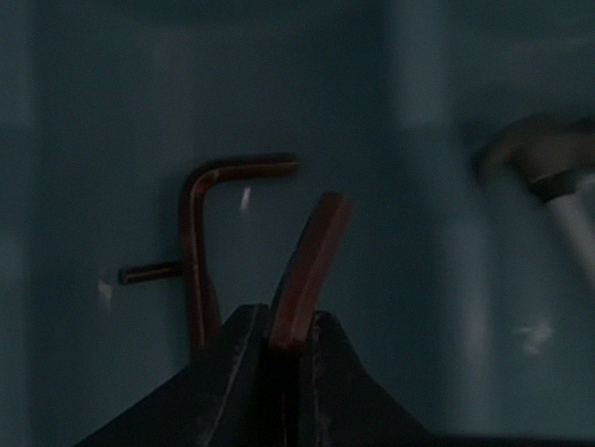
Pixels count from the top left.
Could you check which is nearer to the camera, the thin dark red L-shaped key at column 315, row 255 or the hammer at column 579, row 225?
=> the thin dark red L-shaped key
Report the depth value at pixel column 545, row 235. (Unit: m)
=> approximately 0.285 m
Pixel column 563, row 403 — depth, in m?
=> approximately 0.286 m
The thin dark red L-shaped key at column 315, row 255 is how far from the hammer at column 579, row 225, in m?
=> approximately 0.177 m
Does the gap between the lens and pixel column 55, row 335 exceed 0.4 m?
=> no
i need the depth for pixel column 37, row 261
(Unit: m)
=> approximately 0.236 m
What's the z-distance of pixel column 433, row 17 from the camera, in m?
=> approximately 0.242 m
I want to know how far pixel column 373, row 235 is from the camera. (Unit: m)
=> approximately 0.254 m
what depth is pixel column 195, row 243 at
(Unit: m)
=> approximately 0.251 m
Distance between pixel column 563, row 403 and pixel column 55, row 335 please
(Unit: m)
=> approximately 0.181 m
